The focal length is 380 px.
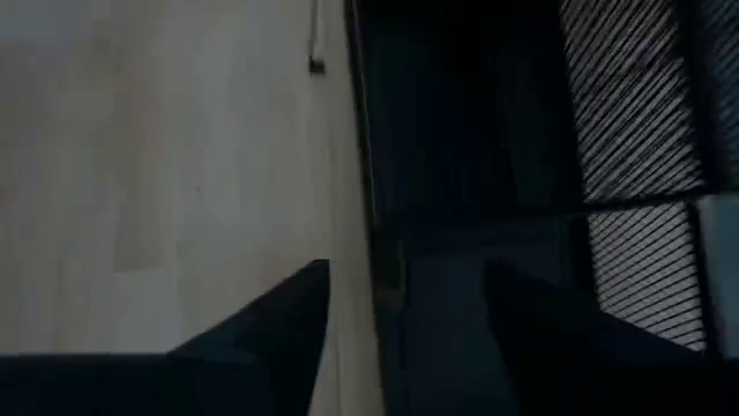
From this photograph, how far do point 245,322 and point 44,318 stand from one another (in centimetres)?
28.5

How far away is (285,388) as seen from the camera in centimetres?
6.7

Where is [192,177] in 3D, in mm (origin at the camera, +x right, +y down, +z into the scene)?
(-137, -24, 284)

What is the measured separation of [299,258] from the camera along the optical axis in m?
0.296

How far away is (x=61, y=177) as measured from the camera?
0.267 metres

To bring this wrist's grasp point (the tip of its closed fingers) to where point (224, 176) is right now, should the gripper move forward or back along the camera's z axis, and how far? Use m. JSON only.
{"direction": "forward", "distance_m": 0.180}

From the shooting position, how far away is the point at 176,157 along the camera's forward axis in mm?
283

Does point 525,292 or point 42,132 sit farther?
point 42,132

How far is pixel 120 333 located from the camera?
0.874 feet

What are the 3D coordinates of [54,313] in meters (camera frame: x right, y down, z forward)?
(-0.222, 0.073, 0.259)

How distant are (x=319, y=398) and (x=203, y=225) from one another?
15.9 centimetres

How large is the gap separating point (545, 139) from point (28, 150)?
0.392 meters

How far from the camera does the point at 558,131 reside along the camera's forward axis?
0.312 m

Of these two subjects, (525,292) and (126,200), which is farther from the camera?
(126,200)

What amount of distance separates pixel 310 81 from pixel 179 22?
0.109 m

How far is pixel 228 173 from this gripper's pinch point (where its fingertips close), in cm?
22.3

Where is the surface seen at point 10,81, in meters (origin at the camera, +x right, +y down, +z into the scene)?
(-0.259, -0.091, 0.267)

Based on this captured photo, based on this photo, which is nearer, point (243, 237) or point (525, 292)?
point (525, 292)

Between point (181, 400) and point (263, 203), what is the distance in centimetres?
26.5

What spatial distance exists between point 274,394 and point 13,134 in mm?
323

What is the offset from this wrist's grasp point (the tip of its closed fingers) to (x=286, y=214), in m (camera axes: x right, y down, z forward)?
(-0.078, -0.014, 0.187)

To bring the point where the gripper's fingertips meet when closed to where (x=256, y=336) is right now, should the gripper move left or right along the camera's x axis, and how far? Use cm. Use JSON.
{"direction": "left", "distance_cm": 3.0}

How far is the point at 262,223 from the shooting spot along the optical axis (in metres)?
0.292

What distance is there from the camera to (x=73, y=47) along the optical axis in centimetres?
27.6

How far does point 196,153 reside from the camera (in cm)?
28.6
